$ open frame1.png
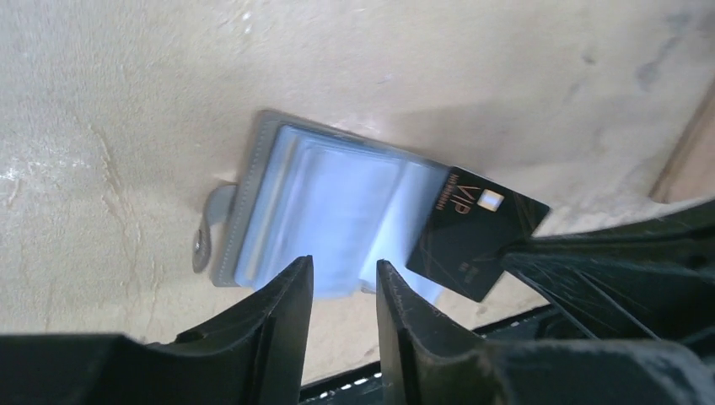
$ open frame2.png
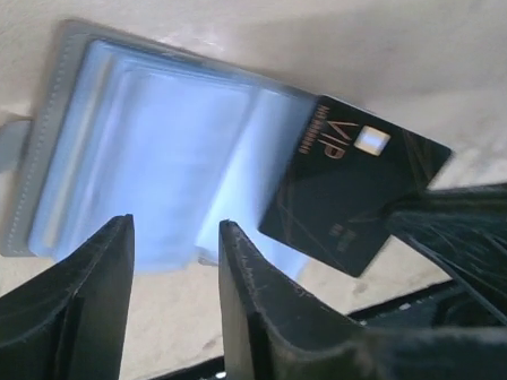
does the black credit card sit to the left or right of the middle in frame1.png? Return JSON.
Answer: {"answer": "right"}
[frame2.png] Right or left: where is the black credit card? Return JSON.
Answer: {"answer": "right"}
